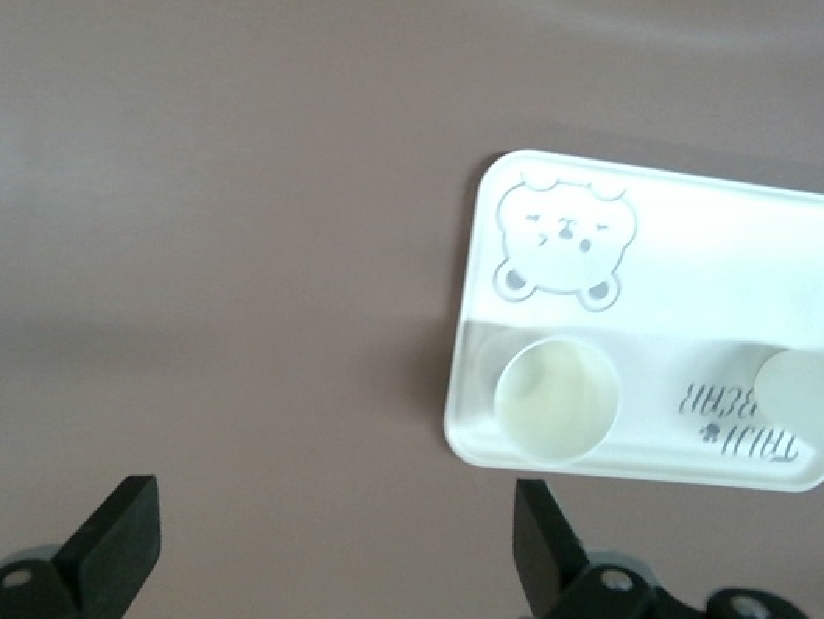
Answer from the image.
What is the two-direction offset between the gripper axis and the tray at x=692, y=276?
right: 24.0 cm, up: 4.3 cm

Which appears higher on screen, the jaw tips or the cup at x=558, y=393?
the cup at x=558, y=393

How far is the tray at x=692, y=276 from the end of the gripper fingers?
roughly 36.8 cm

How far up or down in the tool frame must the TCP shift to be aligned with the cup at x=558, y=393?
down: 3.5 cm

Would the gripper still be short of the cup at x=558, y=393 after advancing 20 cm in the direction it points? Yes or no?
yes

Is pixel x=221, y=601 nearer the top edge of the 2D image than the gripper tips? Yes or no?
no

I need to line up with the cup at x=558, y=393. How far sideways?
right: 13.6 cm

